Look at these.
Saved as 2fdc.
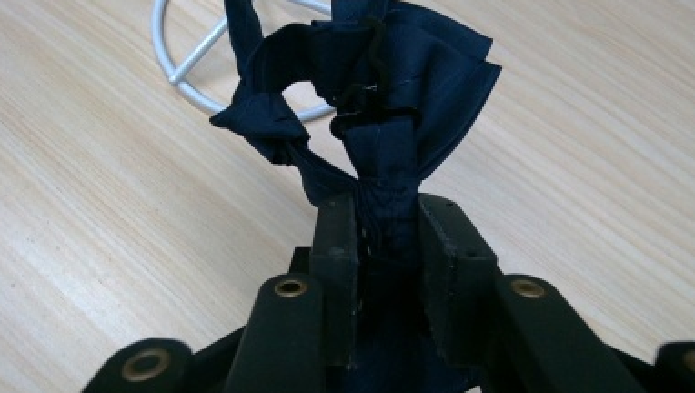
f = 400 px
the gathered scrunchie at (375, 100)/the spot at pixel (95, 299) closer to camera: the gathered scrunchie at (375, 100)
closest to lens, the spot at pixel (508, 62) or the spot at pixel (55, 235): the spot at pixel (55, 235)
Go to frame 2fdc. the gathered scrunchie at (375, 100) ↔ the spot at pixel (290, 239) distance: 11.7cm
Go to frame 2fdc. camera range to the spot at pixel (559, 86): 23.5cm
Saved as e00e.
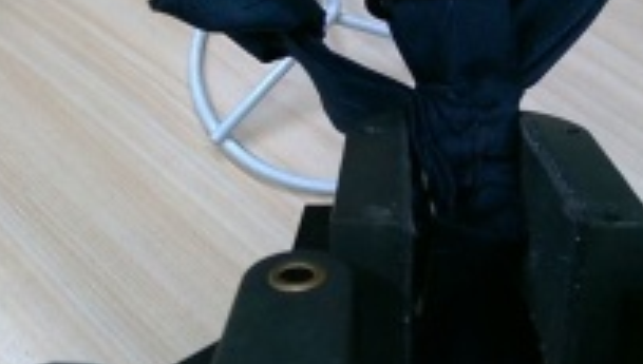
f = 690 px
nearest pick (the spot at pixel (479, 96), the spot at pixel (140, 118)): the spot at pixel (479, 96)
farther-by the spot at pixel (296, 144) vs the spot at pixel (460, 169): 20.7cm
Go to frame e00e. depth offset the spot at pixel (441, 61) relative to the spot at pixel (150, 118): -21.9cm
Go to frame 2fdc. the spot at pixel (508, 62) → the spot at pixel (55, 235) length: 26.3cm
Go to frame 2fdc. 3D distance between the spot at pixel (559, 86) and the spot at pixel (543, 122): 2.8cm
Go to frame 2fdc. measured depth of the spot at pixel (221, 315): 18.5cm
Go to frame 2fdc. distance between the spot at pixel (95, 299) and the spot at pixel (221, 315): 5.9cm
